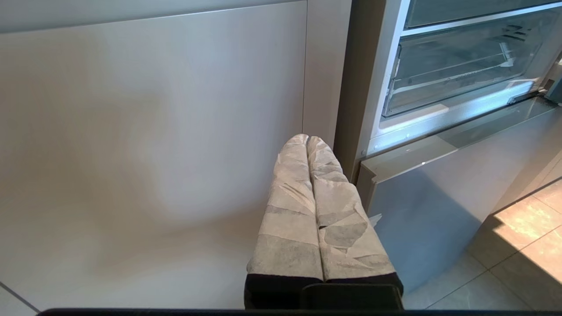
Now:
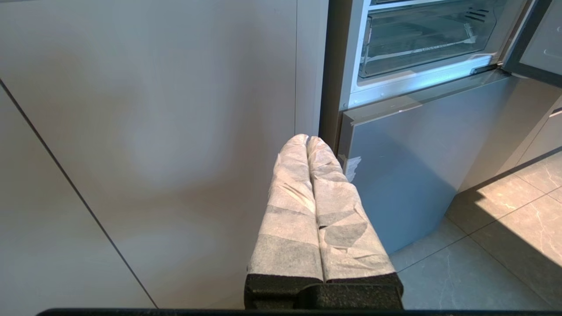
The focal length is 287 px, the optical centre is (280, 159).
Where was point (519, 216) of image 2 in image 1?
[542, 246]
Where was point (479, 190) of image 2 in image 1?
[496, 215]
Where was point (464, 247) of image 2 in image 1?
[485, 285]
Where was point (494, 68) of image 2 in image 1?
[535, 96]
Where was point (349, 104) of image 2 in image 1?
[368, 151]
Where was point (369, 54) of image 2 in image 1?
[395, 86]
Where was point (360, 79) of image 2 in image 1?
[382, 119]
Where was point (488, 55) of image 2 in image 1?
[529, 81]
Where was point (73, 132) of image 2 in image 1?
out of view
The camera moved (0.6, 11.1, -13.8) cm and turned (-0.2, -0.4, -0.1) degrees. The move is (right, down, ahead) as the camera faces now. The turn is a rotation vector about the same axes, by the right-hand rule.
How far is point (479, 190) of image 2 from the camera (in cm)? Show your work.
Same point in image 1: (496, 215)
Lens distortion: small
Without the rotation = (496, 215) rotated by (0.2, 0.4, 0.1) degrees = (499, 215)
Shift in y = 215 - 190 = 25 px
Pixels from centre = 215 - 159 = 56 px
Depth = (focal length * move down - pixels from centre * move ahead) / shift = (287 * 11.1 - 56 * (-13.8)) / 25 = (3185.7 - (-772.8)) / 25 = 3958.5 / 25 = 158.3 cm
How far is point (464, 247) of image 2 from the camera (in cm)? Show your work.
Same point in image 1: (485, 285)
Lens distortion: small
Without the rotation = (485, 285) rotated by (0.2, 0.4, 0.1) degrees = (488, 285)
Shift in y = 285 - 247 = 38 px
Pixels from centre = 285 - 159 = 126 px
Depth = (focal length * move down - pixels from centre * move ahead) / shift = (287 * 11.1 - 126 * (-13.8)) / 38 = (3185.7 - (-1738.8)) / 38 = 4924.5 / 38 = 129.6 cm
